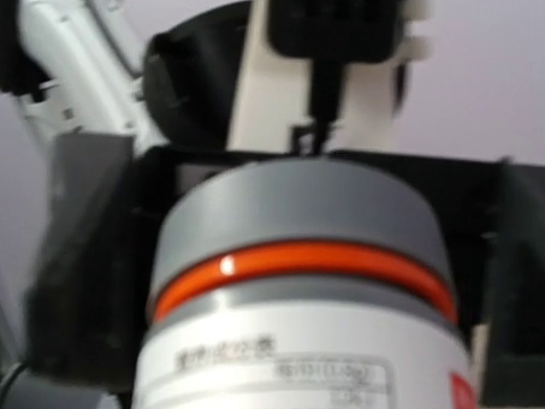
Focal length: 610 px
The estimated distance from the surface at x=430, y=392 to the surface at x=242, y=375 is two centimetres.
The estimated distance from the surface at x=176, y=347 to the surface at x=217, y=84 is seventeen centimetres.
The estimated distance from the surface at x=11, y=189 to the surface at x=137, y=304 is sixty-four centimetres.
Depth comparison of the surface at x=522, y=342 and the surface at x=176, y=347: the farther is the surface at x=522, y=342.
From the lens, the surface at x=137, y=304 is about fifteen centimetres away.
Looking at the surface at x=11, y=189 and the surface at x=430, y=392, the one further back is the surface at x=11, y=189.
In this image, the depth of the surface at x=242, y=375 is roughly seven centimetres.
